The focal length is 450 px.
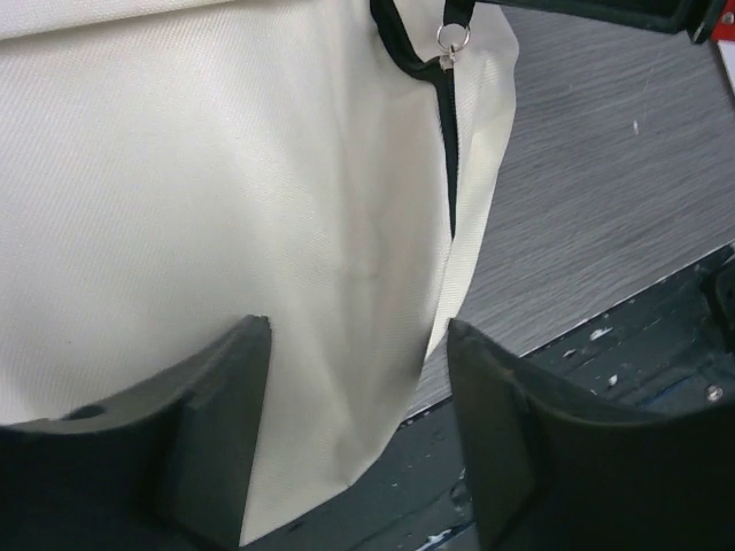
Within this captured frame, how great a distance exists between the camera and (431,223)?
189mm

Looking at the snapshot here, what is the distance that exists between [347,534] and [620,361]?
0.18m

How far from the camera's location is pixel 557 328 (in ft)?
0.83

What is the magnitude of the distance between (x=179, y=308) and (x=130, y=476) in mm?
124

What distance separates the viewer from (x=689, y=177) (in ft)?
0.97

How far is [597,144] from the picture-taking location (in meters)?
0.28

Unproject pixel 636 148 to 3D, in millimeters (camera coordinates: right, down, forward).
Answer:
(172, -83, 286)

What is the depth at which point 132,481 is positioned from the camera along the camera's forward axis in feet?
0.20

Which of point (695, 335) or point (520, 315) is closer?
point (520, 315)

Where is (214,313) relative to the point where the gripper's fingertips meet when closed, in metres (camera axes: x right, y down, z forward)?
(-0.059, -0.004, 0.034)

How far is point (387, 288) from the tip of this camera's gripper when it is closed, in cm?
5.2

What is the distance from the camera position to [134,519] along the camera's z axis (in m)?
0.07

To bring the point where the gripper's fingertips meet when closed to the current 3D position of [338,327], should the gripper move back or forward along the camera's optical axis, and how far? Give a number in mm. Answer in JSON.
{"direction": "forward", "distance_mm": 53}

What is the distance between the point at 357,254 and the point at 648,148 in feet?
0.71

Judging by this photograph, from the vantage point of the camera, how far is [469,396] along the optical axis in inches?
4.84

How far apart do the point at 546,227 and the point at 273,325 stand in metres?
0.16

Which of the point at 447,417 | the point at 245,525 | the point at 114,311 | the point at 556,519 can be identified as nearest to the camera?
the point at 556,519

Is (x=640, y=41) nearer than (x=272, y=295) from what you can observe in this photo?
No

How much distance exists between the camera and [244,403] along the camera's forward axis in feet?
0.39

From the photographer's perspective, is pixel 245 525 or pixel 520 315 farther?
pixel 520 315

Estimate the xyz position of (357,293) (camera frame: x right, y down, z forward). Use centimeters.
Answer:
(-0.5, 0.7, 20.3)

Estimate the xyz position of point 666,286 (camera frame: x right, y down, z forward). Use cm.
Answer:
(18.7, 0.5, 28.0)

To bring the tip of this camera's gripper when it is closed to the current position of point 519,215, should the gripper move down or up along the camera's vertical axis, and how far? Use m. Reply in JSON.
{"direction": "up", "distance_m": 0.053}

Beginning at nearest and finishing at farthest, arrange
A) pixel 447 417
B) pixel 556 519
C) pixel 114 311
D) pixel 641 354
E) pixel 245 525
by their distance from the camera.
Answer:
pixel 556 519
pixel 114 311
pixel 245 525
pixel 447 417
pixel 641 354

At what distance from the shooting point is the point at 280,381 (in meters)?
0.19

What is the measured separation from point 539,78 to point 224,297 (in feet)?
0.73

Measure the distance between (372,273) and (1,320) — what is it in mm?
133
